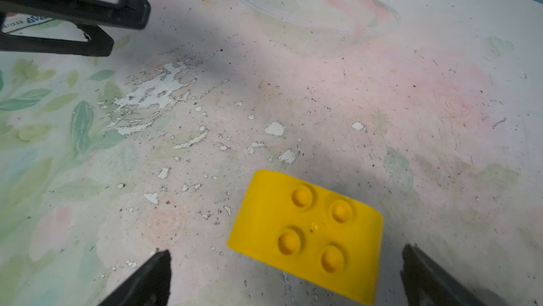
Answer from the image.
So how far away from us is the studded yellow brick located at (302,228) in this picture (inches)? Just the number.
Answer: 3.6
